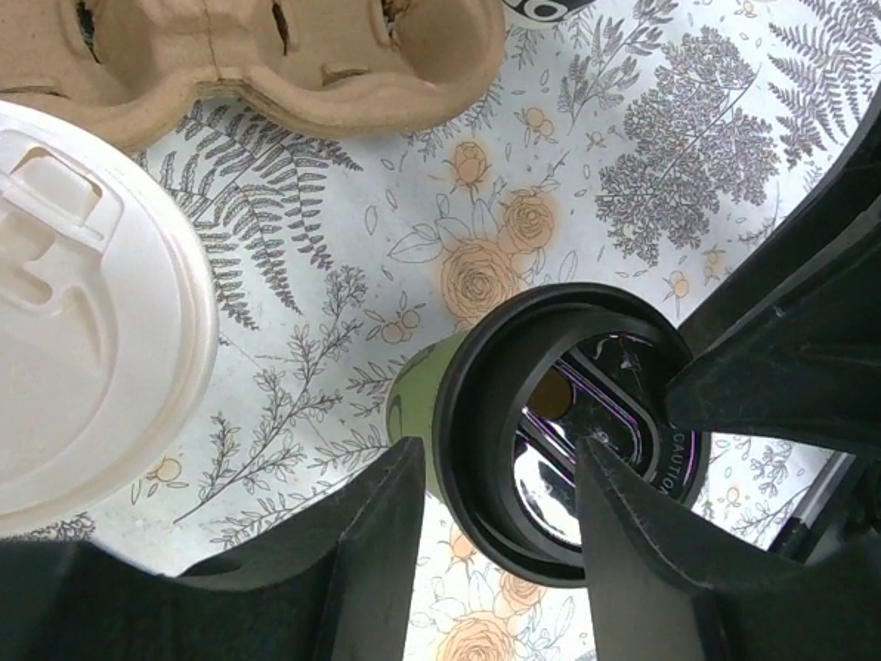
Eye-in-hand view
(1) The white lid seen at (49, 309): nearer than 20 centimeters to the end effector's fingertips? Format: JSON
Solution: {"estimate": true}
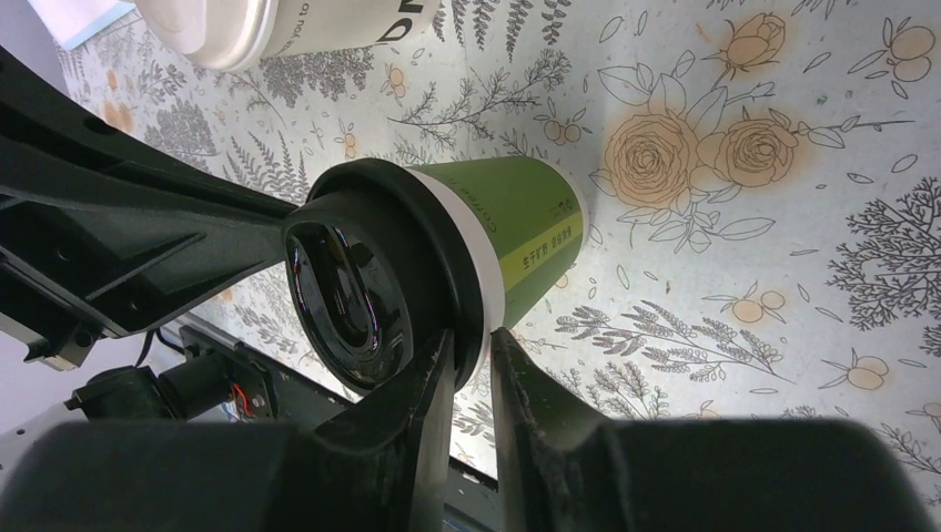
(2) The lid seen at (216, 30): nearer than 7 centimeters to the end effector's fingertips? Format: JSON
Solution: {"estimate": false}
